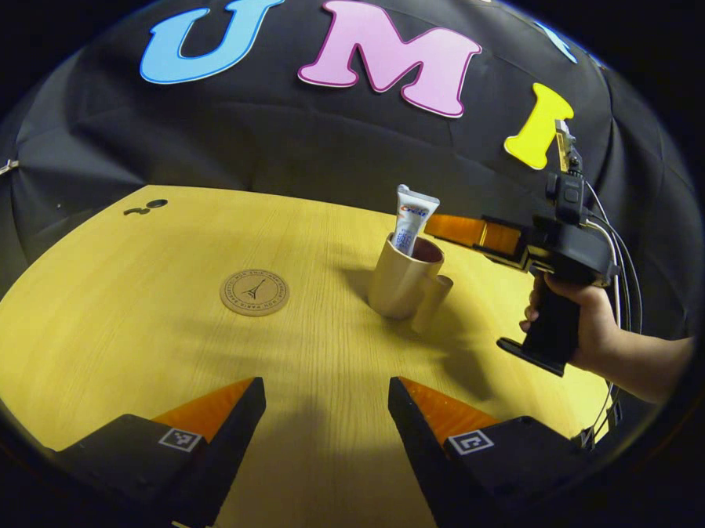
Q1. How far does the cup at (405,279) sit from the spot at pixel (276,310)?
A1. around 16.0 centimeters

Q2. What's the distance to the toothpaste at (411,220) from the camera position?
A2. around 28.4 centimeters

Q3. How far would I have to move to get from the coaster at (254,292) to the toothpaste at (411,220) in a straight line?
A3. around 22.1 centimeters

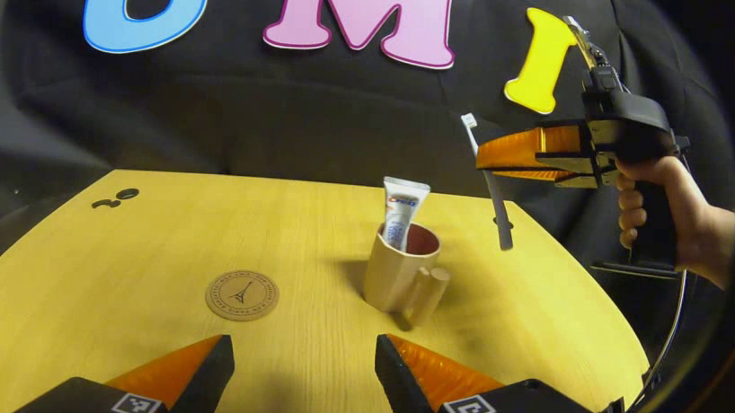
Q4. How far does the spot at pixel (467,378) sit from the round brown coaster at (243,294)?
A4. around 29.3 centimeters

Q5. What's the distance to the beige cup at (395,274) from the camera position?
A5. around 31.1 centimeters

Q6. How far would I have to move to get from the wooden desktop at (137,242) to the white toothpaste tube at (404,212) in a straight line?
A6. around 39.4 centimeters

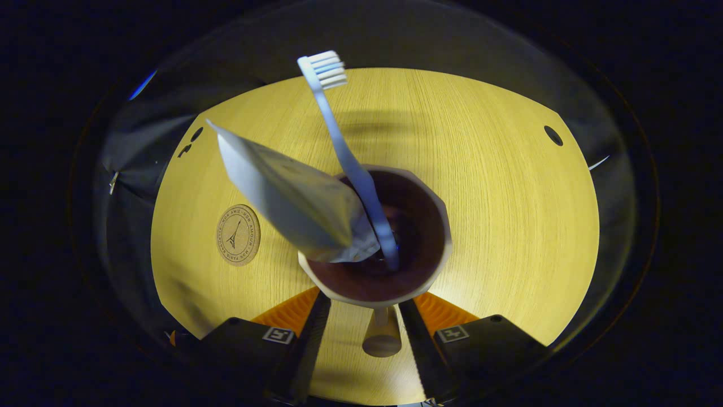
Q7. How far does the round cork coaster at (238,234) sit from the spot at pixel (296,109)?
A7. around 23.5 centimeters

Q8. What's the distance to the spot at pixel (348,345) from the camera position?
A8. around 14.9 centimeters

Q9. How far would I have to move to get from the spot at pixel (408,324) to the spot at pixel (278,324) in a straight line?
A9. around 8.0 centimeters

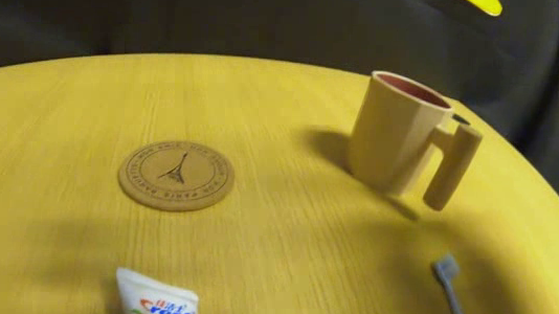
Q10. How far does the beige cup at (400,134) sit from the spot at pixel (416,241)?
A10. around 9.7 centimeters

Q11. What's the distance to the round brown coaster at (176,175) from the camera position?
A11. around 25.0 centimeters

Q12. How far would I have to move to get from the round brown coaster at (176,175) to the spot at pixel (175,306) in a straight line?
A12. around 13.8 centimeters

